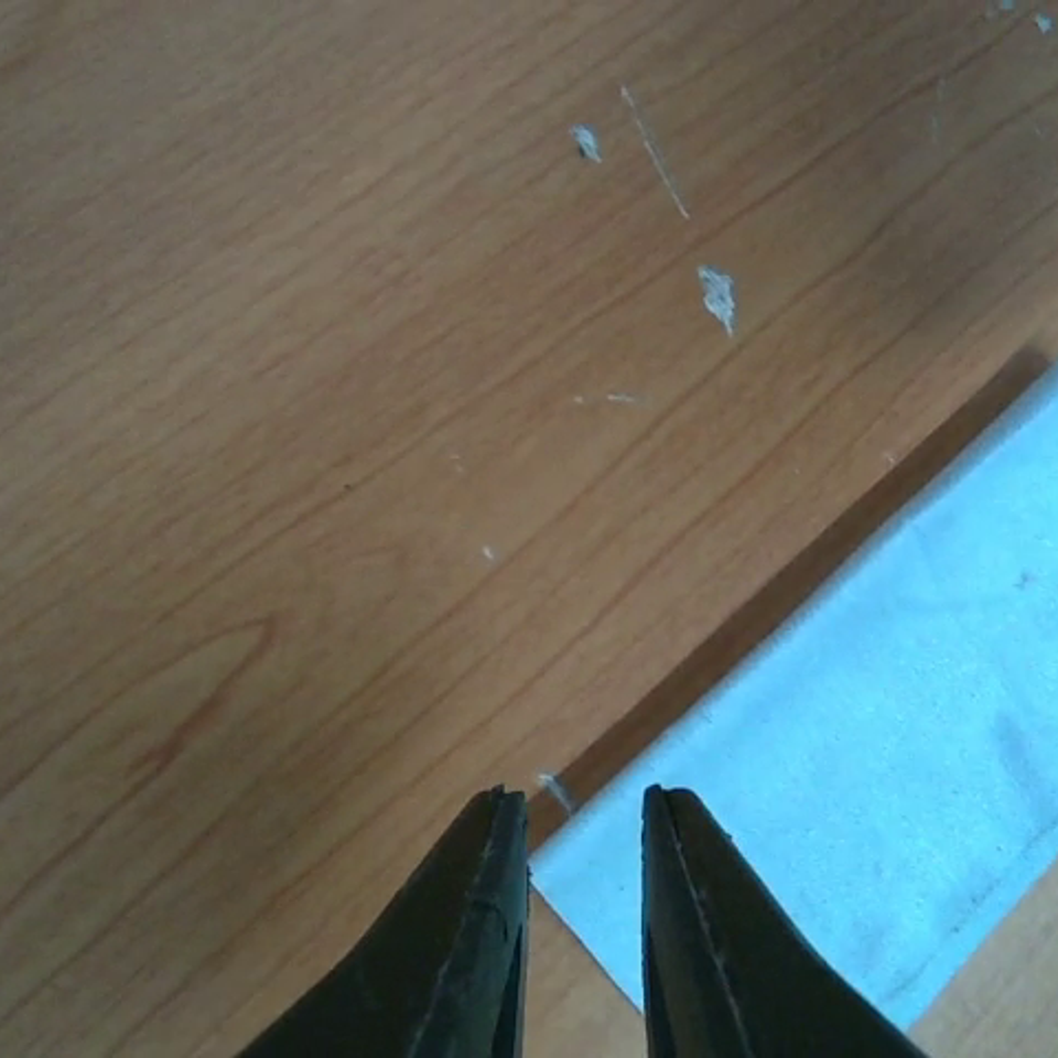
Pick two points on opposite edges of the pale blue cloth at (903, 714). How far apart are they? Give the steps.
Physical size ≈ 6.4 cm
Endpoints: (803, 607), (1045, 866)
Size in the image = √((1045 − 803)² + (866 − 607)²) = 354 px
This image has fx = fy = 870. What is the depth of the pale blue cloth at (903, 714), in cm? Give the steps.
Distance = focal length × physical size ÷ size in the image = 870 × 6.4 ÷ 354 = 15.7 cm
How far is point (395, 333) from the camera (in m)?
0.151
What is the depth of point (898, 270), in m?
0.168
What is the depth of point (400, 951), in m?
0.061
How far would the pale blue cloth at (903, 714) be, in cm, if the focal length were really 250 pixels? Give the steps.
Distance = focal length × physical size ÷ size in the image = 250 × 6.4 ÷ 354 = 4.5 cm
